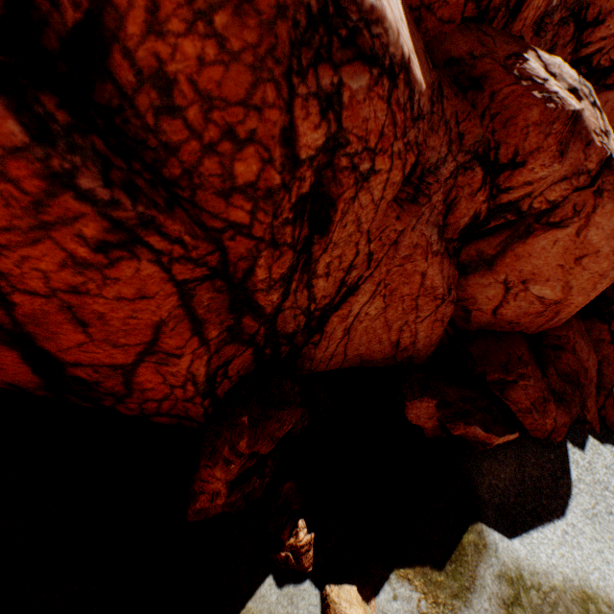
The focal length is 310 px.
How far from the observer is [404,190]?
11.6 meters

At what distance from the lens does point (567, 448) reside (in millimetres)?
17875

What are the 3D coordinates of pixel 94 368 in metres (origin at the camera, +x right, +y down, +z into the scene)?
(-5.27, 1.54, 7.62)

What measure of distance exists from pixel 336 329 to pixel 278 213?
6.93 metres

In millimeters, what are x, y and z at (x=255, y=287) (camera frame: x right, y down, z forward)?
(-1240, -475, 7414)

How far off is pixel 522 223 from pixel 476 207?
14.2 feet

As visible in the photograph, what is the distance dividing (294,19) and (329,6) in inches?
32.6

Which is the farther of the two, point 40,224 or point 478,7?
point 478,7

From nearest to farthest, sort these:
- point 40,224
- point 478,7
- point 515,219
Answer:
point 40,224 → point 478,7 → point 515,219

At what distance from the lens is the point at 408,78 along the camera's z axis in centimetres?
739

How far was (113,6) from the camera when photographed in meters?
4.64

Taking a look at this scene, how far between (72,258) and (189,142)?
2.95 metres

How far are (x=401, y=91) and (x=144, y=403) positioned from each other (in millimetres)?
10682

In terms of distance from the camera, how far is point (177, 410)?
9344 mm

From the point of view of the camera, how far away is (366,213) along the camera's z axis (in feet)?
29.2

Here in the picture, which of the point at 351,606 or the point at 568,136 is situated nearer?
the point at 351,606

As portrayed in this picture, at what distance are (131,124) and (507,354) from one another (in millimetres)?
20973

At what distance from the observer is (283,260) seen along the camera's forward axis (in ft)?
24.1

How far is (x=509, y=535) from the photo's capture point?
13211 millimetres

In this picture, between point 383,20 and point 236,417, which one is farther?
point 236,417

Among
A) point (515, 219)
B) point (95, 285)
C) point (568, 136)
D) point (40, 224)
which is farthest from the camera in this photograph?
point (515, 219)

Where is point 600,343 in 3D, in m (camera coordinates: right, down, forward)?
(23.00, 2.90, 24.09)

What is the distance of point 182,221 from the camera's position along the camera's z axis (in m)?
5.82
